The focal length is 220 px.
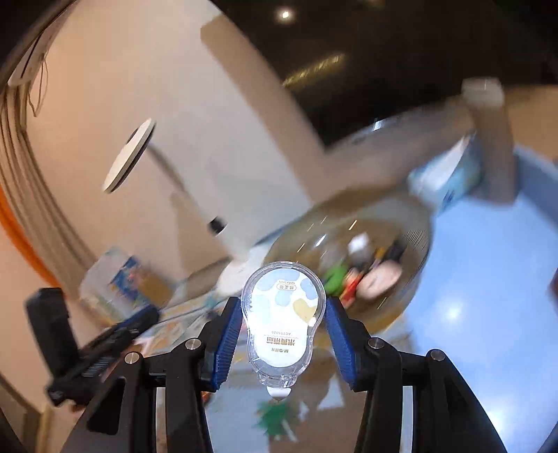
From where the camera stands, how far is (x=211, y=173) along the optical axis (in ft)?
1.581

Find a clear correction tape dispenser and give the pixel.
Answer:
[283,314]

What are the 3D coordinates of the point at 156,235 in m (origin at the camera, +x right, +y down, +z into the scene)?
(-0.404, -0.034, 0.611)

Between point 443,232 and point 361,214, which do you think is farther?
point 361,214

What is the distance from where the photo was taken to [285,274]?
0.127 m

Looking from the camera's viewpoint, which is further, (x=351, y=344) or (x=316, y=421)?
(x=316, y=421)

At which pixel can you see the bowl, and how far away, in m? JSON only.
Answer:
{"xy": [419, 251], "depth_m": 0.268}

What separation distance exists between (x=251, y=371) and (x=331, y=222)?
28.9 cm

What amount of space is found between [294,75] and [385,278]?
337mm

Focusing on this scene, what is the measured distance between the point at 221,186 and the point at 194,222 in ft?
0.473

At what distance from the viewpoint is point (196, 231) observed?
0.587 m

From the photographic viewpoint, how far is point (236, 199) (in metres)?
0.518

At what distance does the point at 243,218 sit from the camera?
548mm

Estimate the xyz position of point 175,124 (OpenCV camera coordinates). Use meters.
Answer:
(-0.255, -0.291, 0.409)

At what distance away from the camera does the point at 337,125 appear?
12.03 inches

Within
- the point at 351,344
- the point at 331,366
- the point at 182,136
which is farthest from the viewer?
the point at 182,136

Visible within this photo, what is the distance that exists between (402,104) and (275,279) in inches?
14.04

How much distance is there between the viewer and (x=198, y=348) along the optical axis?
70 mm

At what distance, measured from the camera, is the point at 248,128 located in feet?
1.355
